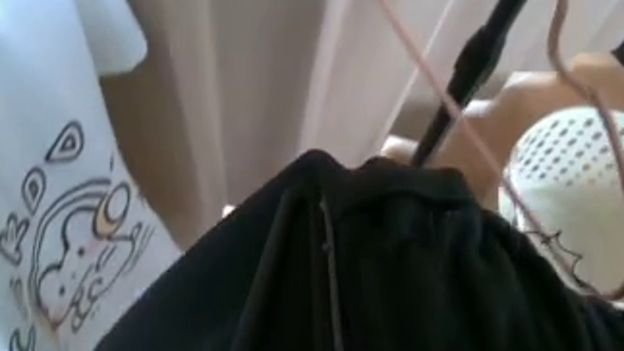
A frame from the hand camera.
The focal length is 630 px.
Q1. The point at 601,267 — depth (inches)? Round it. Use a full sentence.
A1. The distance between the lens and the point at 601,267 is 53 inches.

Q2. In this picture, how far from the camera is the point at 510,99 (inches)? Round it. Use a full sentence.
A2. From where the picture was taken, the point at 510,99 is about 63 inches away.

Q3. Which is farther away in this picture, the point at 234,188 or the point at 91,299? Use a full sentence.
A3. As for the point at 234,188 and the point at 91,299, the farther away is the point at 234,188.

Q4. How far is it from the point at 91,299 over to the point at 601,267 (inches)? Round it. Use a full sentence.
A4. The 3D distance between the point at 91,299 and the point at 601,267 comes to 44 inches.

Q5. From where the camera is, is the point at 22,292 the more distant one compared to the point at 178,85?
A5. No.

Q6. Compute the norm of the vector from the point at 22,292 to the point at 234,188. I need it in inches. Round it. Use a full sentence.
A6. Taking depth into account, the point at 22,292 and the point at 234,188 are 31 inches apart.

Q7. How far is the point at 178,85 located from the point at 31,282 (inches)? Round it. Use a full sentence.
A7. The straight-line distance between the point at 178,85 and the point at 31,282 is 12 inches.

